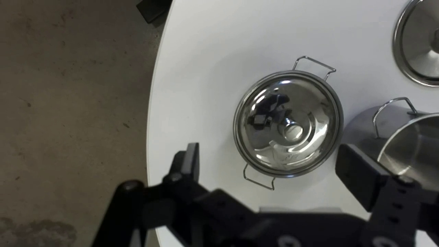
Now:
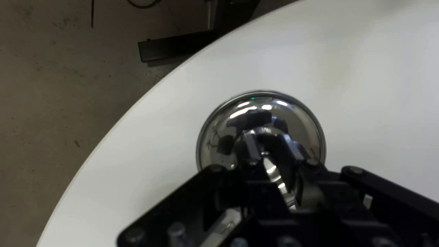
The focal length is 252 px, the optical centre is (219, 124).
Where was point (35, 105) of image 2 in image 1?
[76, 106]
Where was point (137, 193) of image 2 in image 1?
[211, 85]
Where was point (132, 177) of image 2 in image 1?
[200, 72]
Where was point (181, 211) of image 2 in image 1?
on the gripper
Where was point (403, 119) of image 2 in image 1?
out of view
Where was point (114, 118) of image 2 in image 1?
[146, 89]
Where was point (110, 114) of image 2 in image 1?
[142, 87]
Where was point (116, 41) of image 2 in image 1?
[115, 15]
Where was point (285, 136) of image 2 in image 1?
moved
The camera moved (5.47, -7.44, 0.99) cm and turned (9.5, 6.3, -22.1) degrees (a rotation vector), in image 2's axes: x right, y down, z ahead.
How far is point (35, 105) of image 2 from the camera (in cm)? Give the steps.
Match in image 1: (76, 106)
Lens distortion: small
With the camera's turn undone = (76, 106) rotated by (-9.5, -6.3, 22.1) degrees = (51, 86)
Parallax in y = 86 - 105 = -19 px
Pixels from centre = 86 - 124 = -38 px
Depth = (focal length × move down - pixels from centre × move ahead) / parallax = (252 × (-7.44) - (-38) × 0.99) / (-19) = (-1874.88 - (-37.62)) / (-19) = -1837.26 / (-19) = 96.7 cm
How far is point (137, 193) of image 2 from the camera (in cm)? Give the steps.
Match in image 1: (211, 85)
Lens distortion: small
With the camera's turn undone = (211, 85) rotated by (-9.5, -6.3, 22.1) degrees = (191, 121)
Parallax in y = 121 - 193 = -72 px
Pixels from centre = 121 - 124 = -3 px
Depth = (focal length × move down - pixels from centre × move ahead) / parallax = (252 × (-7.44) - (-3) × 0.99) / (-72) = (-1874.88 - (-2.97)) / (-72) = -1871.91 / (-72) = 26.0 cm
